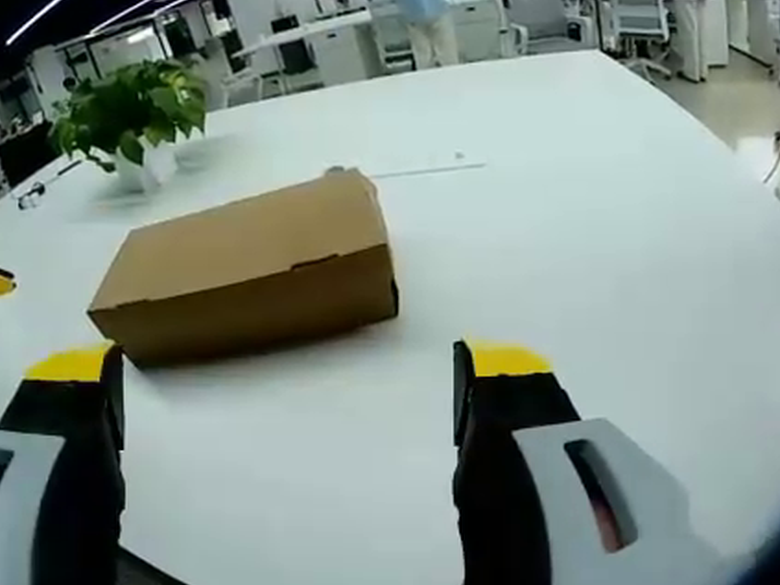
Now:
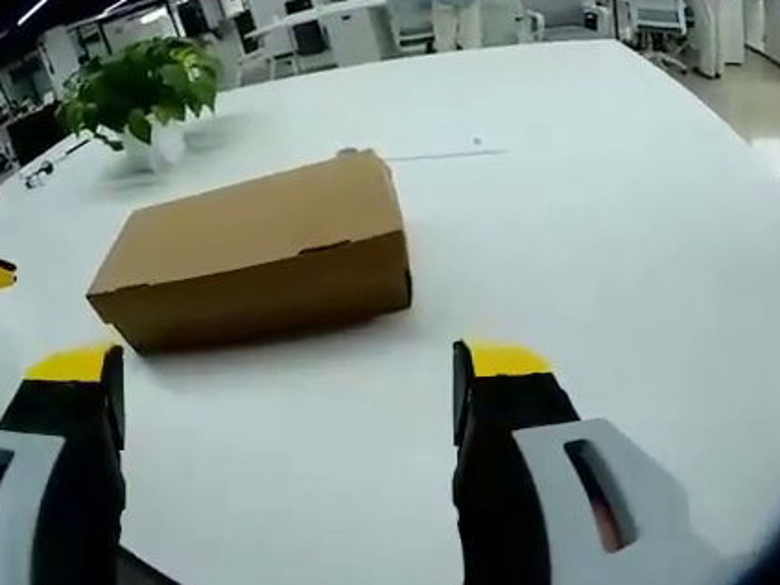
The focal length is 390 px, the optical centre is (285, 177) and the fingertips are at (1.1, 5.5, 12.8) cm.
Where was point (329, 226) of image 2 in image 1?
[318, 241]
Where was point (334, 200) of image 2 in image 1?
[323, 217]
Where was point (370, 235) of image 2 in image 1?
[357, 249]
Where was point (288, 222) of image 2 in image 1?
[280, 238]
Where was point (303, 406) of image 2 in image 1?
[297, 413]
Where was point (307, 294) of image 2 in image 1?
[297, 306]
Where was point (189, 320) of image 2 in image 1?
[186, 333]
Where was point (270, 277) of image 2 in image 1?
[262, 291]
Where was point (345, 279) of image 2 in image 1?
[334, 291]
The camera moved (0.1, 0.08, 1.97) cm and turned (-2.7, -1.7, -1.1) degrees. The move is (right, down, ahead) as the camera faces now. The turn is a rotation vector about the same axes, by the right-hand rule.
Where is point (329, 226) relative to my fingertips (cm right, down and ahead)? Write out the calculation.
In image 1: (318, 241)
Lens distortion: small
With the camera's turn undone = (318, 241) rotated by (2.7, 1.7, 1.1) degrees = (328, 223)
Shift in y = 223 - 226 = -3 px, too small to triangulate
Depth by eye ≈ 31.1 cm
Right of the camera = (x - centre x) · depth / focal length = (329 - 285) · 31.1 / 390 = 3.5 cm
Down from the camera = (y - centre y) · depth / focal length = (226 - 177) · 31.1 / 390 = 3.9 cm
From the fingertips = (right, down, depth) - fingertips = (3.5, 3.9, 31.1) - (1.1, 5.5, 12.8) = (2.4, -1.6, 18.3) cm
Between the fingers? no
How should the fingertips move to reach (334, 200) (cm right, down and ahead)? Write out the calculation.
In image 1: (323, 217)
Lens distortion: small
With the camera's turn undone = (323, 217) rotated by (2.7, 1.7, 1.1) degrees = (334, 199)
Shift in y = 199 - 200 = -1 px, too small to triangulate
Depth by eye ≈ 34.3 cm
Right of the camera = (x - centre x) · depth / focal length = (334 - 285) · 34.3 / 390 = 4.3 cm
Down from the camera = (y - centre y) · depth / focal length = (200 - 177) · 34.3 / 390 = 2.0 cm
From the fingertips = (right, down, depth) - fingertips = (4.3, 2.0, 34.3) - (1.1, 5.5, 12.8) = (3.2, -3.5, 21.5) cm
Between the fingers? no
